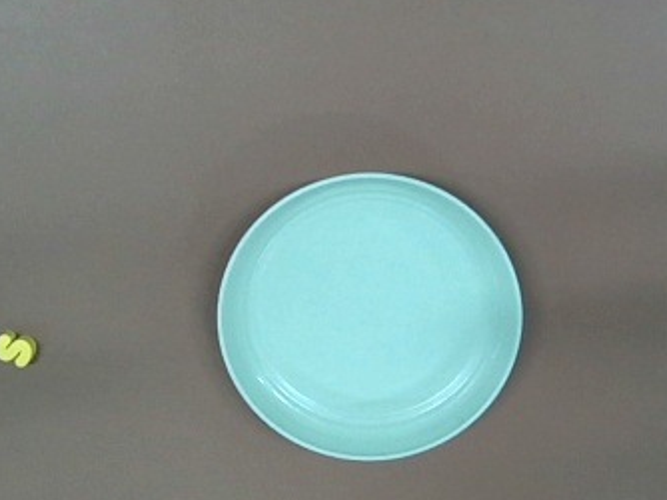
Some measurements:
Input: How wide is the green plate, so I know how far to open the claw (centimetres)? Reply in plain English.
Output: The width across the green plate works out to 20.0 cm.
